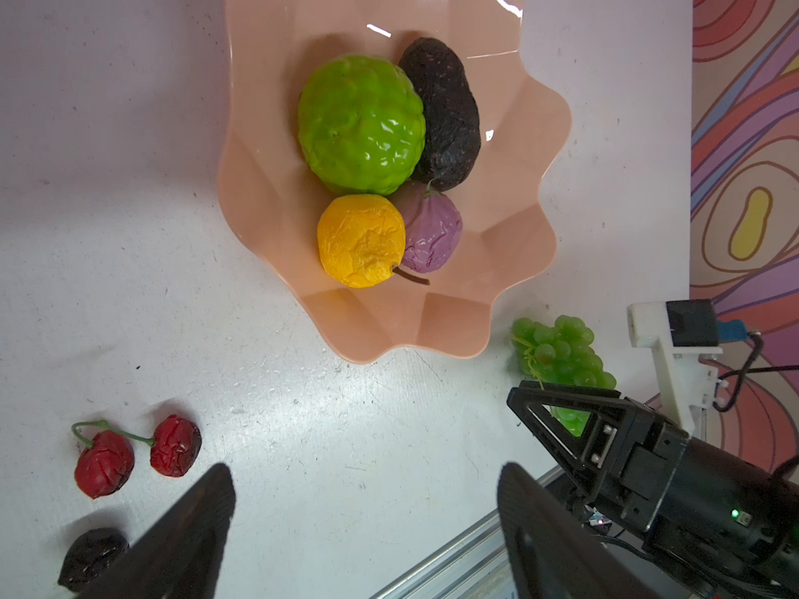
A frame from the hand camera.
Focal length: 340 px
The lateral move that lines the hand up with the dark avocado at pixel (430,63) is 4.6 centimetres right.
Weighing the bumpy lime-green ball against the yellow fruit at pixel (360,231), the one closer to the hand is the yellow fruit.
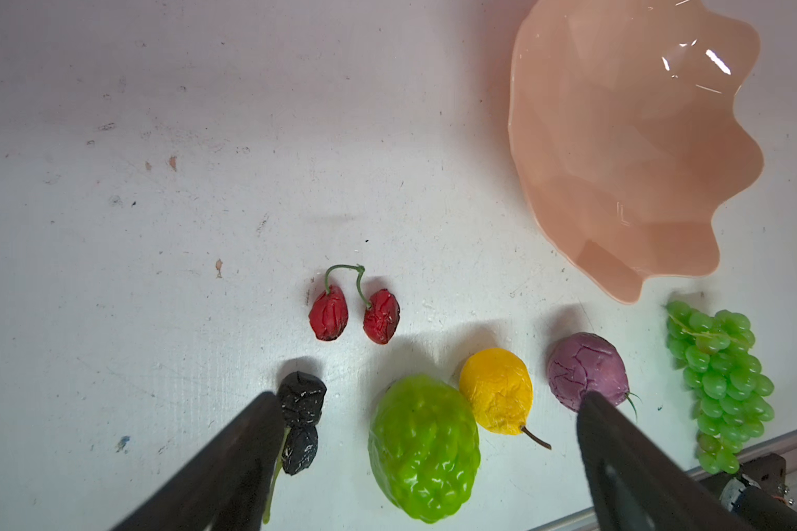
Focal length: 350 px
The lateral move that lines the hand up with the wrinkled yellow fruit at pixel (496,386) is 5.1 centimetres right.
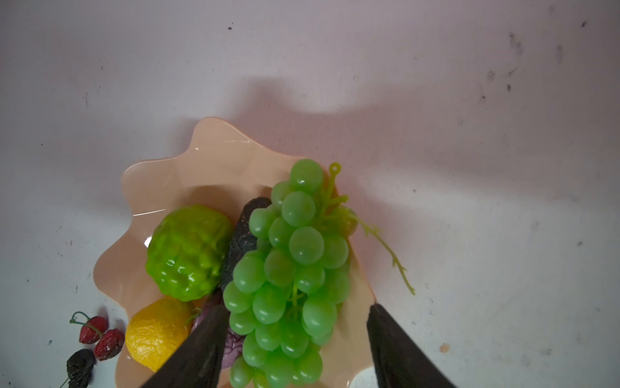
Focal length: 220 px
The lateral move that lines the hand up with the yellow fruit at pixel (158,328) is 11.4 centimetres left.
